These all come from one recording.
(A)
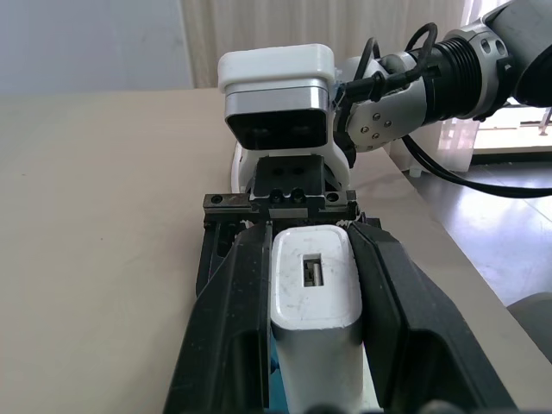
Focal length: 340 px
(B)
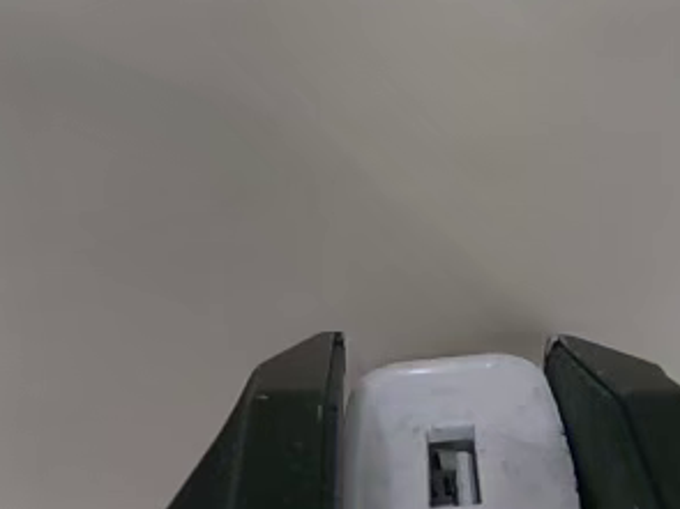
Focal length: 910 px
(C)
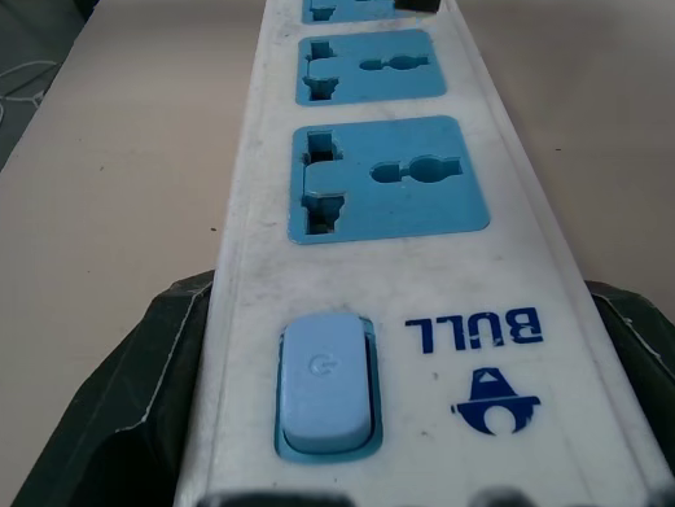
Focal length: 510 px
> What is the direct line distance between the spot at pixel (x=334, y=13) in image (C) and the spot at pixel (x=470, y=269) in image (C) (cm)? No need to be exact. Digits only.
9
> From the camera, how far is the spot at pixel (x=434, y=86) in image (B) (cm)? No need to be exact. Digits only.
9
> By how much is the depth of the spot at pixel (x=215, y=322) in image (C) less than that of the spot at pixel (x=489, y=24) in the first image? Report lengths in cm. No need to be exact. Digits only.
18
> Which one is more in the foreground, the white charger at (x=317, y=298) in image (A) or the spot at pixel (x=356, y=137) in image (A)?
white charger at (x=317, y=298) in image (A)
